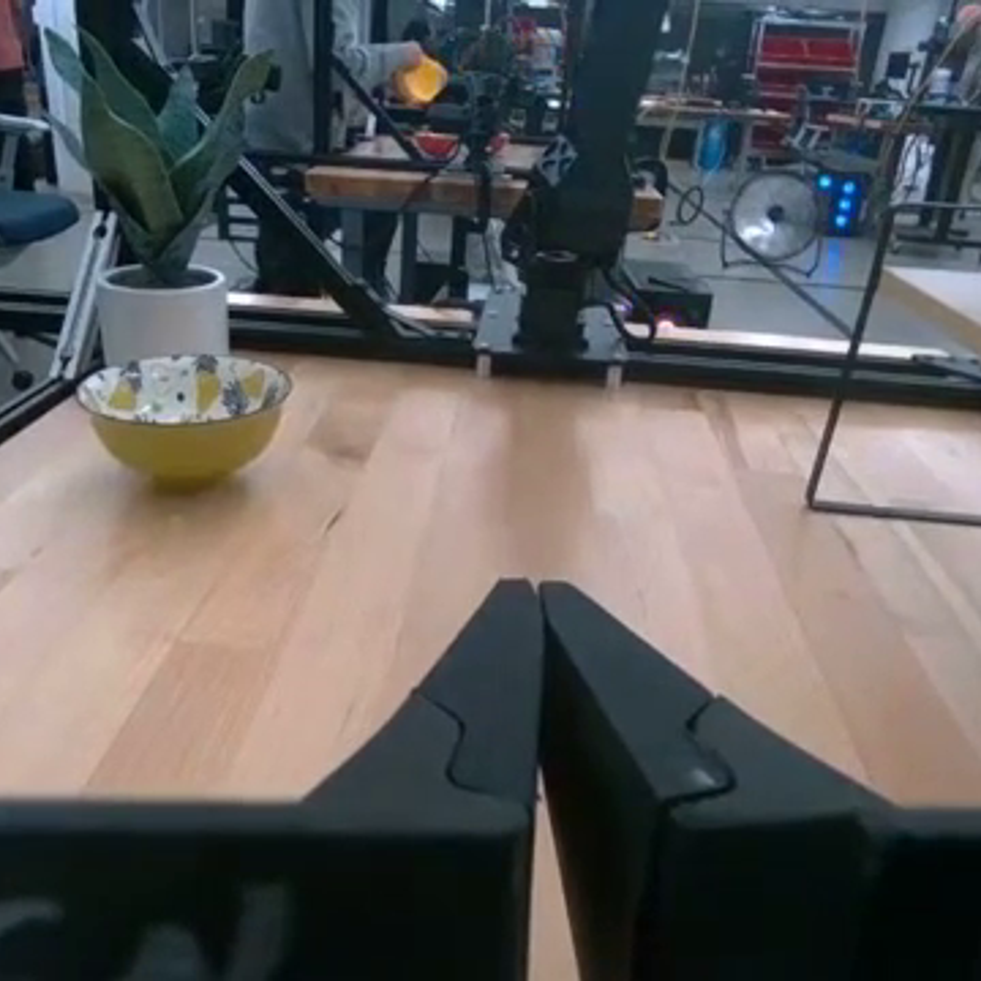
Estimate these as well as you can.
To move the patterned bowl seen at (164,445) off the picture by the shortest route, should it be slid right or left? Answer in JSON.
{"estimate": "left"}
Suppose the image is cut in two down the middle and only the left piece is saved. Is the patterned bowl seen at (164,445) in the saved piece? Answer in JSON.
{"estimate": "yes"}
